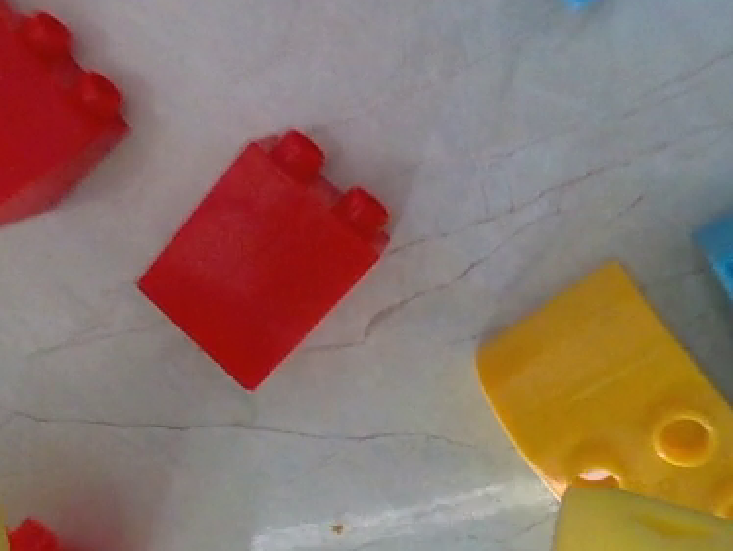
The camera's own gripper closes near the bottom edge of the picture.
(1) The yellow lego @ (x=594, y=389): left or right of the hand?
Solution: right
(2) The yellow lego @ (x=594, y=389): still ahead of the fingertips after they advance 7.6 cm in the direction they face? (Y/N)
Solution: N
